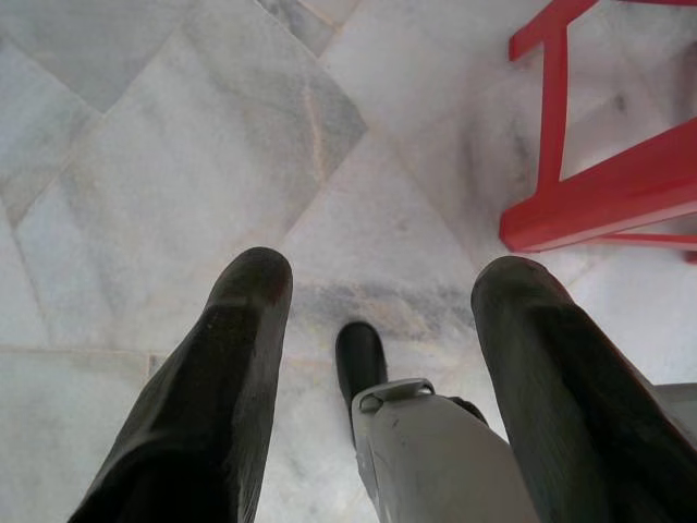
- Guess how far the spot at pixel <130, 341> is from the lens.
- Approximately 65.9 centimeters.
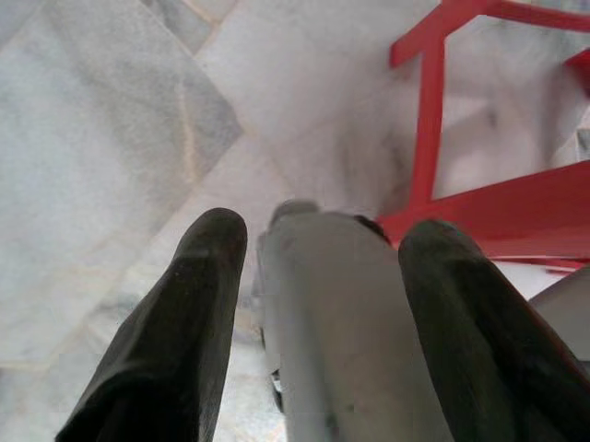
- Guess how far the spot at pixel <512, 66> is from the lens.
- Approximately 60.2 centimeters.
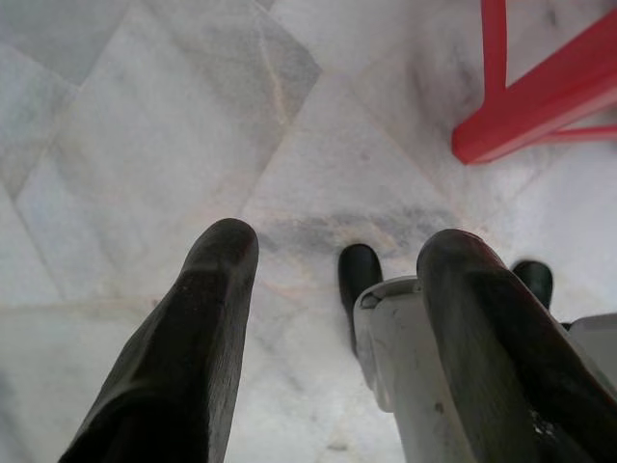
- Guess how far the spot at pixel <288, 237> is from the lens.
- Approximately 65.1 centimeters.
